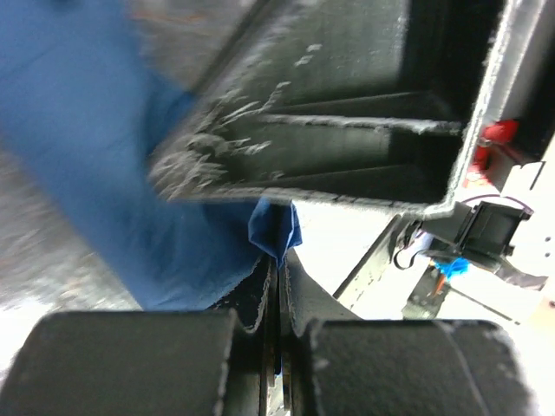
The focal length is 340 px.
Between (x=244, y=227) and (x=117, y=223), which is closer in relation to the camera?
(x=117, y=223)

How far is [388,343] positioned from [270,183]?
2.72 inches

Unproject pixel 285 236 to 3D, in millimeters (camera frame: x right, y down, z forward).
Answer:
(1, 10, 124)

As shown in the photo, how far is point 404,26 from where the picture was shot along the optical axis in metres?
0.071

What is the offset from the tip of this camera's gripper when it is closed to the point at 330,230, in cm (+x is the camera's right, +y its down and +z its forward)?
(4.0, -0.2, 11.8)

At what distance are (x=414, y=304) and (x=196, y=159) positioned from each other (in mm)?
4106

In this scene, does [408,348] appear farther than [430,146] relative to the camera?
No

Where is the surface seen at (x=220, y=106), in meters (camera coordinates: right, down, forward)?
(-0.015, -0.025, 0.081)

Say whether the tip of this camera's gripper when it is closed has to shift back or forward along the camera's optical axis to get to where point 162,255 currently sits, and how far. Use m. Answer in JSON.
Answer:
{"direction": "back", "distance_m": 0.020}

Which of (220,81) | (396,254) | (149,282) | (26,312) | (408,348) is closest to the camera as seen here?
(408,348)

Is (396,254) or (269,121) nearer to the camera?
(269,121)

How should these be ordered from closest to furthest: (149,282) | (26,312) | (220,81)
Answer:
(220,81) → (26,312) → (149,282)

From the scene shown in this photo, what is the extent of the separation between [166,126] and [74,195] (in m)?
0.034

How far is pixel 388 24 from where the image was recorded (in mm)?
71

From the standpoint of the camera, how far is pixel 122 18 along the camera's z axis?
86mm

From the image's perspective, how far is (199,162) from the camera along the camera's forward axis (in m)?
0.092

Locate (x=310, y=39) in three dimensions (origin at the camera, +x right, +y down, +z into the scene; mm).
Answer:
(6, -36, 72)

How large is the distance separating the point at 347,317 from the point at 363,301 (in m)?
0.423

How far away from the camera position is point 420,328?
33 mm

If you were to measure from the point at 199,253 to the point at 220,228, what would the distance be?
0.013 metres

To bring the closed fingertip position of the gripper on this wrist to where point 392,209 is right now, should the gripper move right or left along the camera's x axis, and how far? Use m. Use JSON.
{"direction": "right", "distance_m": 0.030}

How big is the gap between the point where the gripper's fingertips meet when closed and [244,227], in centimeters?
2.0

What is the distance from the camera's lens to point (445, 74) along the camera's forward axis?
7.4 cm

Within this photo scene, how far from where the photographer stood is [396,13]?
6.9 cm

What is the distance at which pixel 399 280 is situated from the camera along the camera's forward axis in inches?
26.45

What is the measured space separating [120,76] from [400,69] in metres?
0.072

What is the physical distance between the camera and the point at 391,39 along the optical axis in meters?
0.073
